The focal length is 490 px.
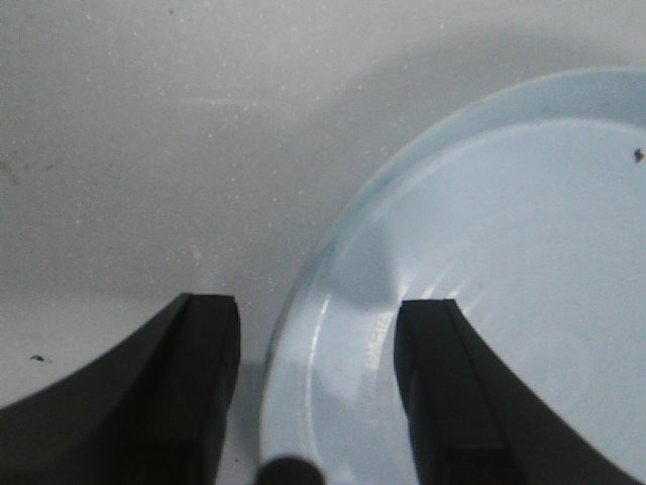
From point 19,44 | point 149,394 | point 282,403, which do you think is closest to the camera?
point 149,394

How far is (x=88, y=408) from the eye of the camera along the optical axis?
7.2 cm

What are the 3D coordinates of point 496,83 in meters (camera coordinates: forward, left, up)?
(0.143, -0.049, 0.039)

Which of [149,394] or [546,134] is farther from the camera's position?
[546,134]

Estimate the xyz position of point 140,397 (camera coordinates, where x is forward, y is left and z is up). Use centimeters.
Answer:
(8.0, 2.9, -2.8)

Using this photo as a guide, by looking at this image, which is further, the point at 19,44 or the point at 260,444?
the point at 260,444

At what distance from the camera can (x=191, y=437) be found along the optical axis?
74 millimetres

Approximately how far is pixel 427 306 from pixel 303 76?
68 millimetres

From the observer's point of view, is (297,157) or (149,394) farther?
(297,157)

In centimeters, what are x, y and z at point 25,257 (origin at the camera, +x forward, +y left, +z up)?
(12.9, 7.7, -1.0)

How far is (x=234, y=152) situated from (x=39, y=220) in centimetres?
5.2

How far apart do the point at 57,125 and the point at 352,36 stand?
0.079 m

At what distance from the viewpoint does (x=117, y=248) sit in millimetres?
132

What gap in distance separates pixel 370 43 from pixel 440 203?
1.94 inches

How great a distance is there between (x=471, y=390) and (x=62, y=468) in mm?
62

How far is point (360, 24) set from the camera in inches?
5.26

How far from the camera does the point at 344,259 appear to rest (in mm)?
143

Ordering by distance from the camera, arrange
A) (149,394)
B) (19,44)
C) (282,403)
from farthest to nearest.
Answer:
(282,403)
(19,44)
(149,394)

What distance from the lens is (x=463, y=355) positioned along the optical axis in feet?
0.306

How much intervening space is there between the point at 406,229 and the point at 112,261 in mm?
82

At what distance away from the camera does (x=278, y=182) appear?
0.448 ft

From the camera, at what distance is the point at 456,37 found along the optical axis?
139 millimetres

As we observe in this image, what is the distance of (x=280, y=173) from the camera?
0.136 m
